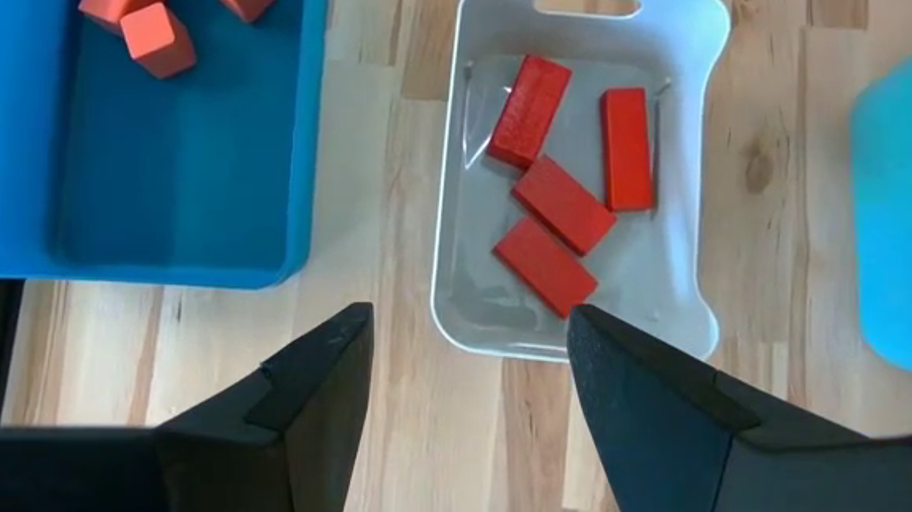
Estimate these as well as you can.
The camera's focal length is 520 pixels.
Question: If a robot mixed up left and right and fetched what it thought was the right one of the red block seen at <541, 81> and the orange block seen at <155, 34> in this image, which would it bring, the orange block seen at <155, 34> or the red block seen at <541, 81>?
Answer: The orange block

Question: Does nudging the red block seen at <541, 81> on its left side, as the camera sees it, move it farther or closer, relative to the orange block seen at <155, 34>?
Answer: Farther

